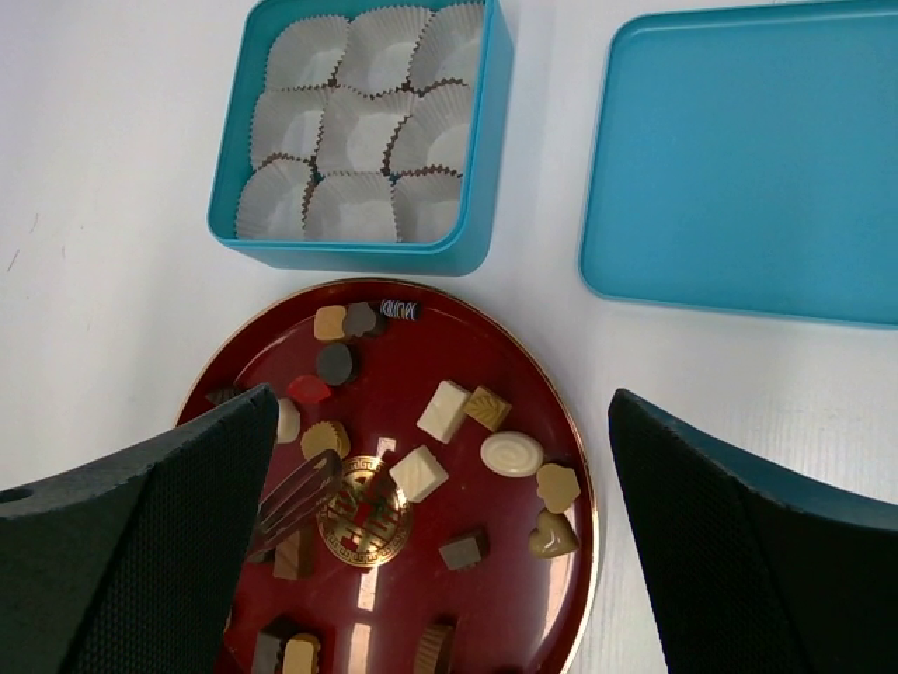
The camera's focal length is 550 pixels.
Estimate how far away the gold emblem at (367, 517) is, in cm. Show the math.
Actual size ≈ 6.2 cm
Edges: (345, 560), (389, 475)
Size in pixels = √((389 − 345)² + (560 − 475)²) = 96 px
Depth = focal length × actual size / size in pixels = 550 × 6.2 / 96 = 35.5 cm
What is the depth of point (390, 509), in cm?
35.1
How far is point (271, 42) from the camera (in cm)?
40.4
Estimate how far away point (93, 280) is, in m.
0.473
